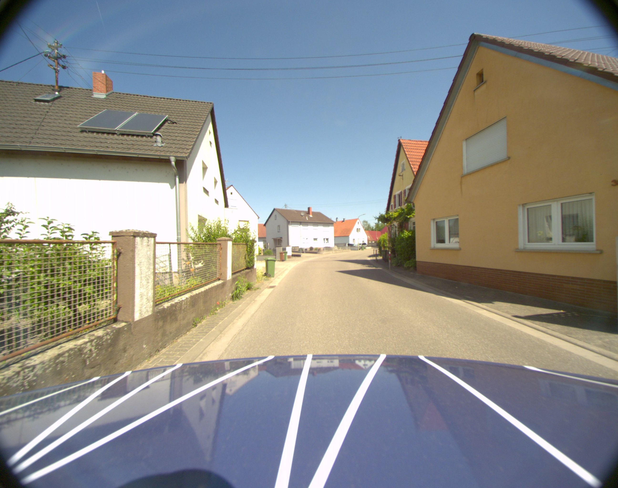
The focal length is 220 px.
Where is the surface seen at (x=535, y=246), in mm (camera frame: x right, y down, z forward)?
(6194, 1, 5971)

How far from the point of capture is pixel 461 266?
787 centimetres

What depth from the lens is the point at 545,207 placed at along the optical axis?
5391 mm

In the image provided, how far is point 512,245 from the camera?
6.14 m

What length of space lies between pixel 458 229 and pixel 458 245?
0.63m

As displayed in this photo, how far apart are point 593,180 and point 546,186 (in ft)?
2.66

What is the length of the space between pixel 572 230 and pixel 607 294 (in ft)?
5.27

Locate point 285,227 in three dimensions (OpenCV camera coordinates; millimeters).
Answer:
(-4894, -3683, 43099)

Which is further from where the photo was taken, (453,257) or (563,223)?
(453,257)

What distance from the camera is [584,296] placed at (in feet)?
15.5

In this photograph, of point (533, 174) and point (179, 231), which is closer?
point (533, 174)

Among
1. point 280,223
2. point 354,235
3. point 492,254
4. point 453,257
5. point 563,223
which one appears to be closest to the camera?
point 563,223

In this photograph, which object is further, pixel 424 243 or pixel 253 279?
pixel 424 243

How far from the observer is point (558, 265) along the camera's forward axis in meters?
5.14

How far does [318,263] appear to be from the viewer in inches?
738

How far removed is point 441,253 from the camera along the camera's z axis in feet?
28.8

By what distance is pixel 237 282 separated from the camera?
6517 millimetres

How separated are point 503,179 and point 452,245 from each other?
3.10 m

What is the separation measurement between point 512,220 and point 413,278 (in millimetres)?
4843

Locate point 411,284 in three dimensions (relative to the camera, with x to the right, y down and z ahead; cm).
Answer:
(422, 161, 906)

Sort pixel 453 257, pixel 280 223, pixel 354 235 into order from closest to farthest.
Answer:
pixel 453 257
pixel 280 223
pixel 354 235

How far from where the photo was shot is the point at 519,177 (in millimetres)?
5910

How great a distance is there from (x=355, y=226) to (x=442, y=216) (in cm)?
5106
